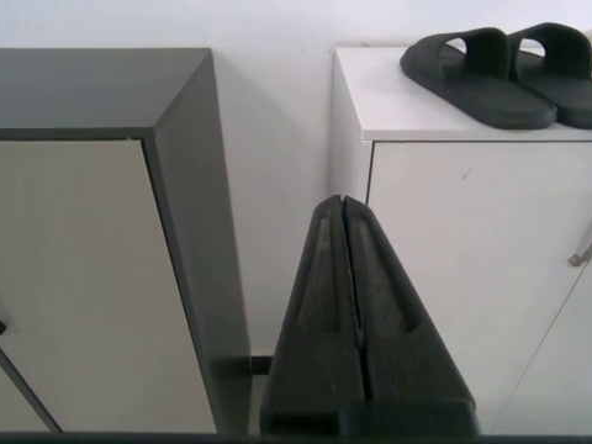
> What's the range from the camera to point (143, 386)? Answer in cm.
I'd say 53.6 cm.
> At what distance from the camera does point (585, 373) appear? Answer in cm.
The camera is 52.6 cm from point (585, 373).
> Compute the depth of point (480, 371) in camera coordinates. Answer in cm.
Depth: 52.0 cm.
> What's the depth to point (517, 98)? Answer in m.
Somewhere near 0.332 m.
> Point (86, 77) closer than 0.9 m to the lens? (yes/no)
Yes.
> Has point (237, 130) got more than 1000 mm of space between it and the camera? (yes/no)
No.
